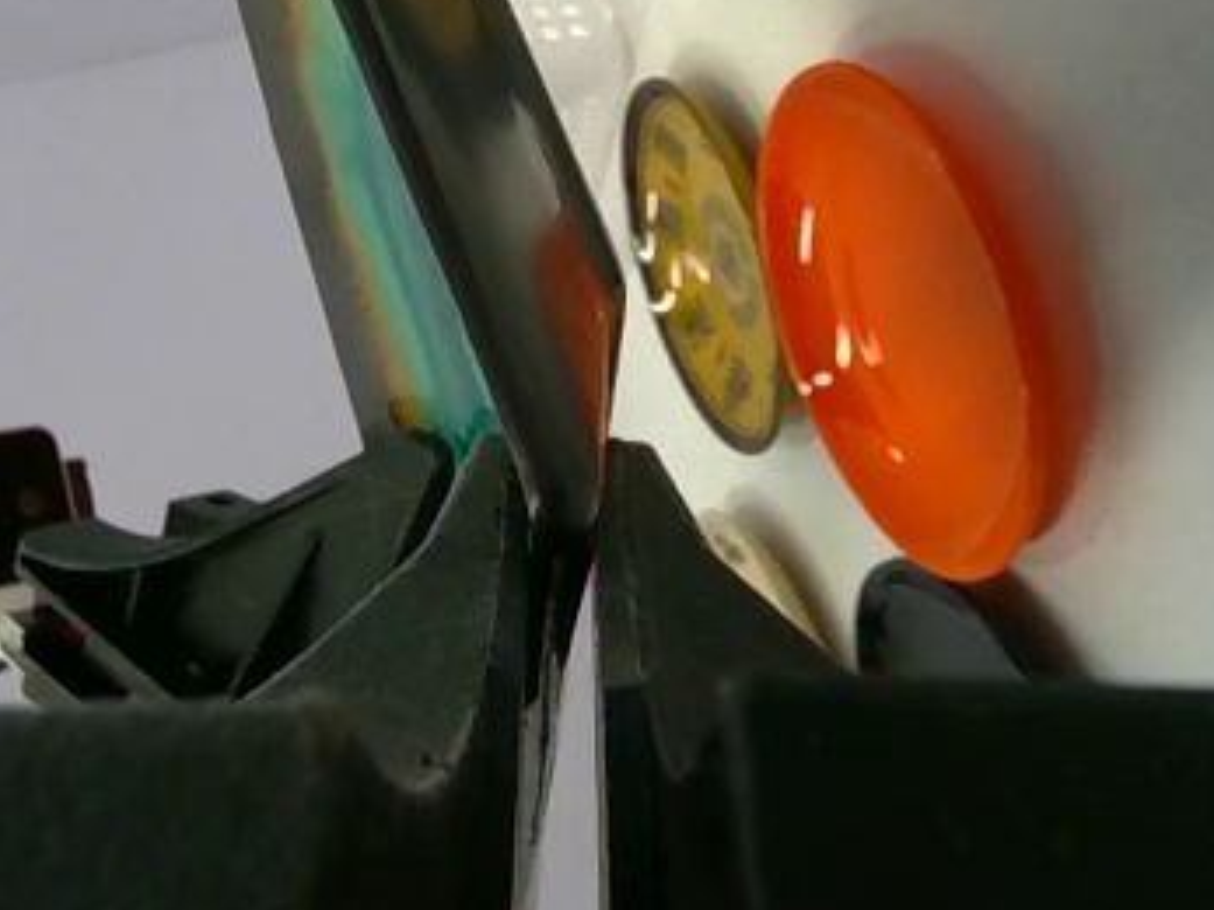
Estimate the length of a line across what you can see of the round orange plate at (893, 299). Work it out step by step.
True size ≈ 14.6 cm
Edges: (787, 88), (1017, 549)
Size in pixels = √((1017 − 787)² + (549 − 88)²) = 515 px
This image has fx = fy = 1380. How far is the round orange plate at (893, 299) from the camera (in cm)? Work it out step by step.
Depth = focal length × true size / size in pixels = 1380 × 14.6 / 515 = 39.1 cm
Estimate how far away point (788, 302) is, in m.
0.452
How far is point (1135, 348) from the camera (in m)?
0.302
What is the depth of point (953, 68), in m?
0.345
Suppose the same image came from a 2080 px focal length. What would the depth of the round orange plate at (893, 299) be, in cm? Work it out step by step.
Depth = focal length × true size / size in pixels = 2080 × 14.6 / 515 = 59.0 cm
